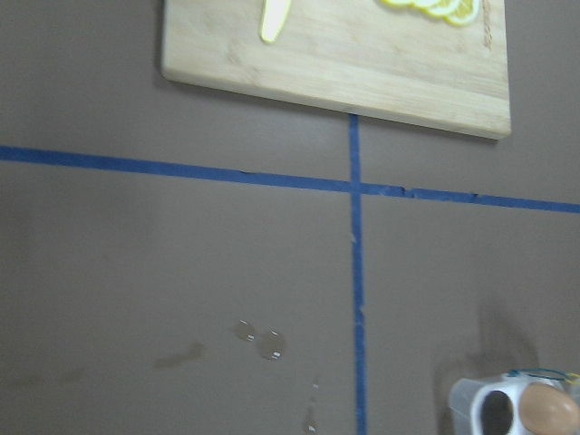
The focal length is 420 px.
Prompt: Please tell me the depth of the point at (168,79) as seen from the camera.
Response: About 13.4 inches.

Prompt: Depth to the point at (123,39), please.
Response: About 13.5 inches.

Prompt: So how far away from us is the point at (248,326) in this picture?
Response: About 13.7 inches.

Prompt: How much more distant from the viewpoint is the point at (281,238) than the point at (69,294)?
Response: About 2.3 inches.

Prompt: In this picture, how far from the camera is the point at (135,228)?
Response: About 13.0 inches.

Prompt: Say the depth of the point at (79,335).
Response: About 12.0 inches.

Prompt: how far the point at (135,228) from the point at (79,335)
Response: About 3.4 inches.

